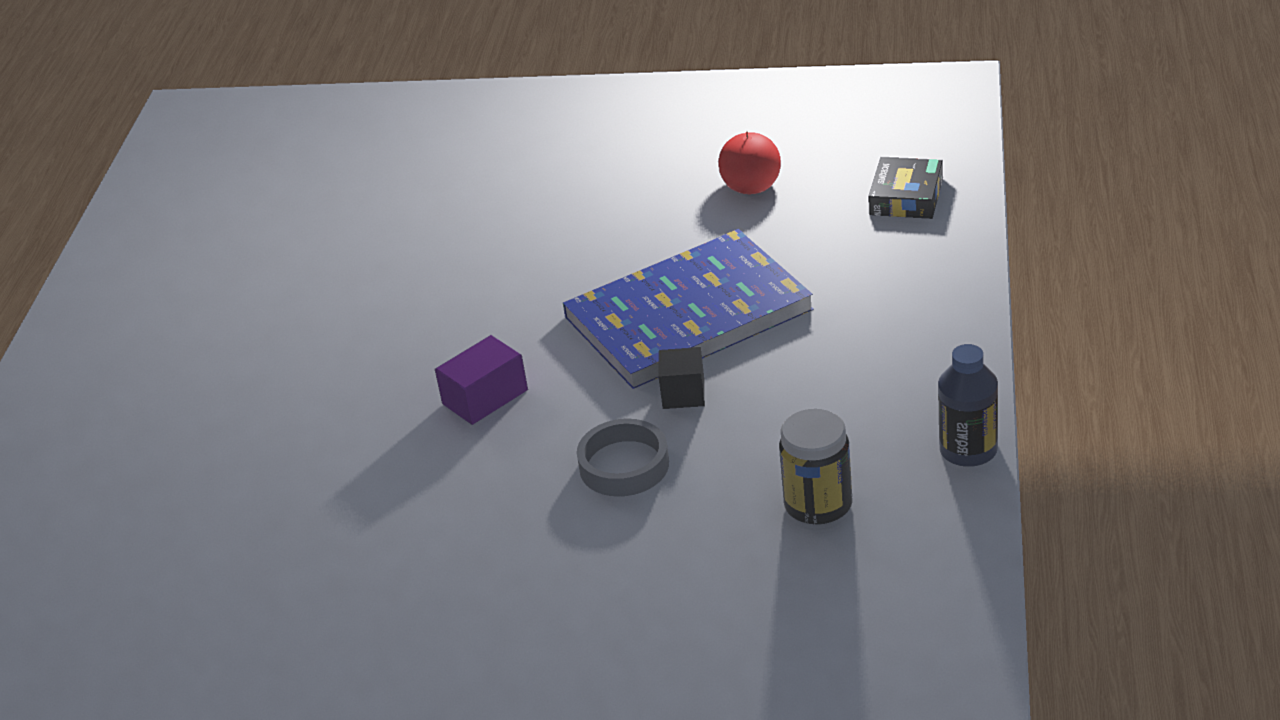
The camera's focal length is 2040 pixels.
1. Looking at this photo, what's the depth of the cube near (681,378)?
2.11 m from the camera.
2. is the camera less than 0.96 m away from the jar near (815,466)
No.
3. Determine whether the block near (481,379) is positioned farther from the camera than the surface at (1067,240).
No.
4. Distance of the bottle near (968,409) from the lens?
1.97 m from the camera.
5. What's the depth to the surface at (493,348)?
That's 2.16 m.
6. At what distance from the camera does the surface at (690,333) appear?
I'd estimate 2.20 m.
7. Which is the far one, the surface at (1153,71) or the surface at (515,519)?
The surface at (1153,71) is more distant.
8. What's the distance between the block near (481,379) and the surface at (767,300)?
approx 0.33 m
